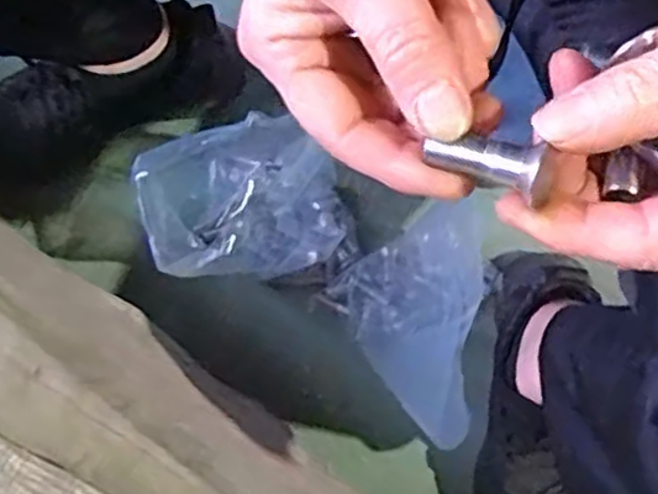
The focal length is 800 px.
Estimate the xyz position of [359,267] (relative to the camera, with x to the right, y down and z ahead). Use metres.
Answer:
(0.026, 0.016, 0.650)

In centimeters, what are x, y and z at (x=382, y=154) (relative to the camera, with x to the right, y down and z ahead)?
(1.5, -2.7, 22.8)

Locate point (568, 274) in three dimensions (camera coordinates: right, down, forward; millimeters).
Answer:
(170, 19, 557)

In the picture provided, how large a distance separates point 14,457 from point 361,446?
0.36 m

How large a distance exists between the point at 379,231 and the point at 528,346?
0.549 ft

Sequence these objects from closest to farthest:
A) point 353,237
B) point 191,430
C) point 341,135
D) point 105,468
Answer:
point 341,135 < point 105,468 < point 191,430 < point 353,237

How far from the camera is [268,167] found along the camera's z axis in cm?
64.1

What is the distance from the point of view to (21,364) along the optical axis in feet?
1.27

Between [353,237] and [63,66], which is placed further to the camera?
[353,237]

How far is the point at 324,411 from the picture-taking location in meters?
0.67

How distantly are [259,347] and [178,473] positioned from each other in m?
0.30

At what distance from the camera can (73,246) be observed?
68.7cm

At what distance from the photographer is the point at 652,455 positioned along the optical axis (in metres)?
0.33

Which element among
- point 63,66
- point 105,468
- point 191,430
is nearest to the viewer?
point 105,468

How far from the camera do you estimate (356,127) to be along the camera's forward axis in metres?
0.23

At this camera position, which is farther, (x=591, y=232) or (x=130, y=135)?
(x=130, y=135)

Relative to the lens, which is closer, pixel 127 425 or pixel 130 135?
pixel 127 425

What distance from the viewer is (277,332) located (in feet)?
2.26

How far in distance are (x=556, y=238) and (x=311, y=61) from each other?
8.5cm

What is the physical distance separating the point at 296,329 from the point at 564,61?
0.50 metres

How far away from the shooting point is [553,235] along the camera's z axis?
21.0 cm

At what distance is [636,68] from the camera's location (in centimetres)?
19.5

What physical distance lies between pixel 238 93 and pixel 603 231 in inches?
20.25
